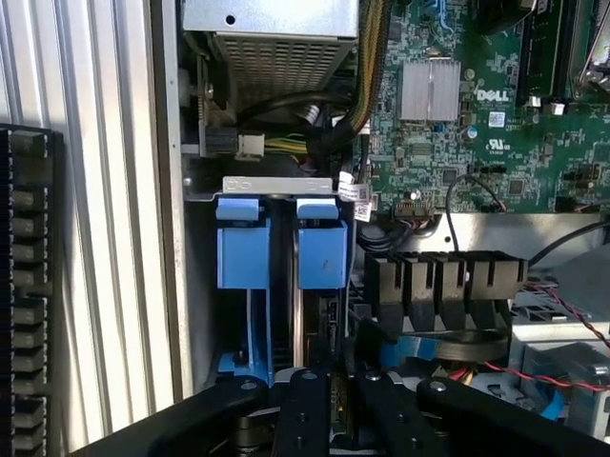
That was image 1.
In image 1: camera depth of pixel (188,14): 130mm
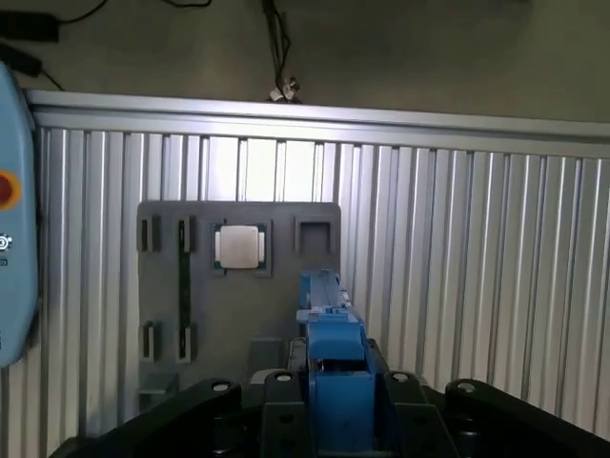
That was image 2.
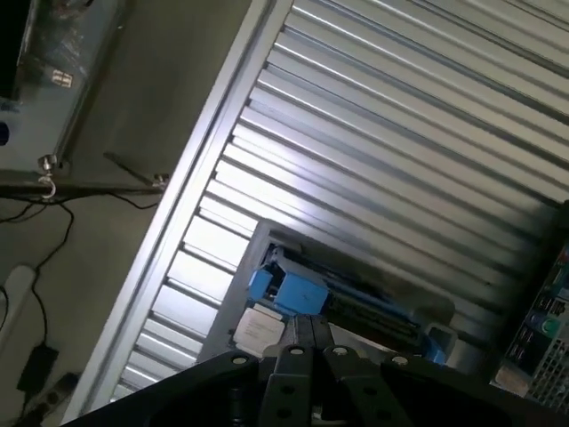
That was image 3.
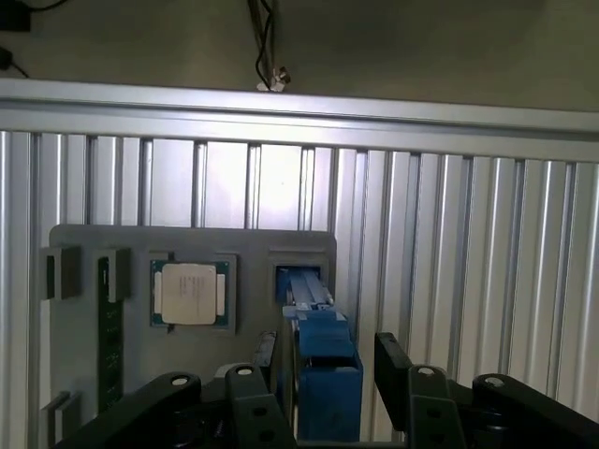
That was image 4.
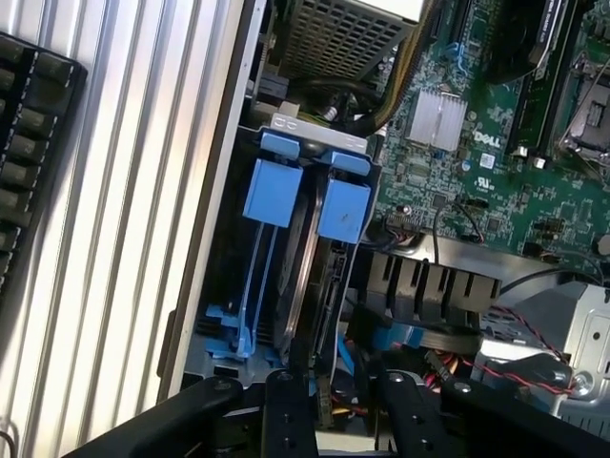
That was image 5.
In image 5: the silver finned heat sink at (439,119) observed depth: 311mm
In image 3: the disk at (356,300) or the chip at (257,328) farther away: the chip
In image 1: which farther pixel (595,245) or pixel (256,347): pixel (595,245)
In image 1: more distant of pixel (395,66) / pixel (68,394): pixel (68,394)
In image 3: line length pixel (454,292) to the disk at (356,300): 189mm
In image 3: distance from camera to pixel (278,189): 351mm
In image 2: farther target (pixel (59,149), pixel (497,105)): pixel (497,105)
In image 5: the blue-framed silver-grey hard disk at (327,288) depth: 180mm
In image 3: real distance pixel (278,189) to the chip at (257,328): 137mm
